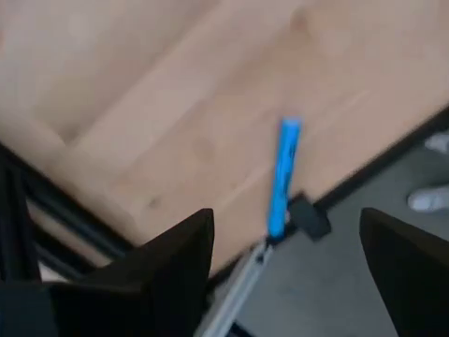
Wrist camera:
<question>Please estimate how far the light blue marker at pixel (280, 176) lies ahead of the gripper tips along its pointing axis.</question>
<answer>174 mm or so.</answer>
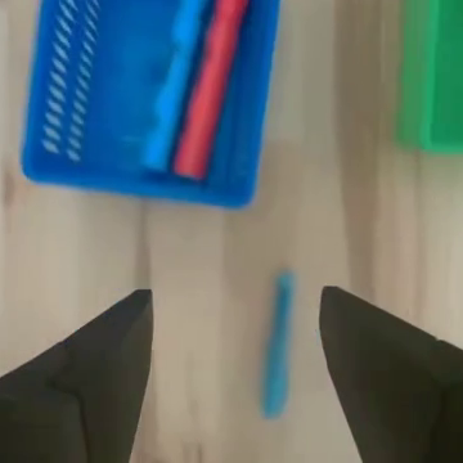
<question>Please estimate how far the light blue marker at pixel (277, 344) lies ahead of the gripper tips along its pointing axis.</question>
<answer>120 mm or so.</answer>
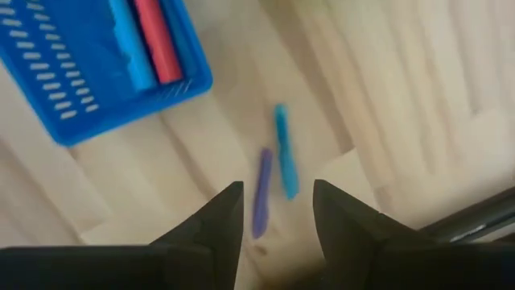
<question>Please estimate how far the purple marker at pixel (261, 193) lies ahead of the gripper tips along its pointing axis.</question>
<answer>123 mm or so.</answer>
